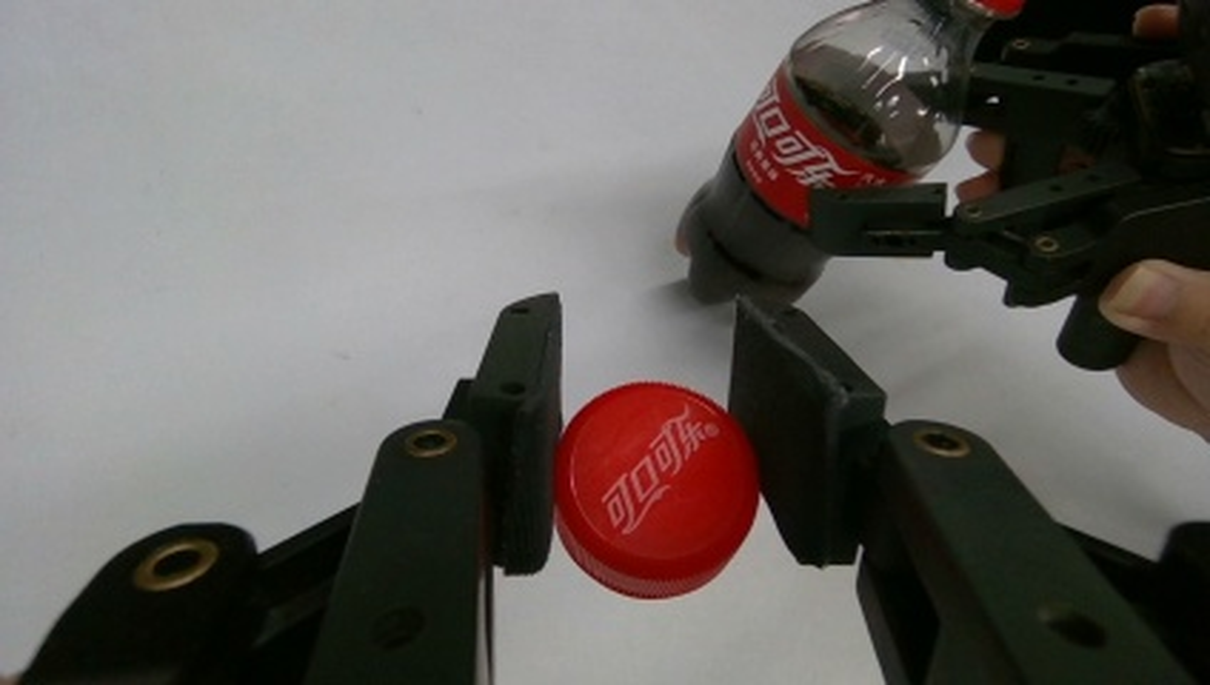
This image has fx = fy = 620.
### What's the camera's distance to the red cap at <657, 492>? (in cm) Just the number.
8.8

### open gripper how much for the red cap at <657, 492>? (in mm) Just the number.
29

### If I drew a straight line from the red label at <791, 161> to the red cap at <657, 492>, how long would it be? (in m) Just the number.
0.161

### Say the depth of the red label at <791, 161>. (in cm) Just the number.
21.3

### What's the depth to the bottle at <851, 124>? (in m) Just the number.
0.199

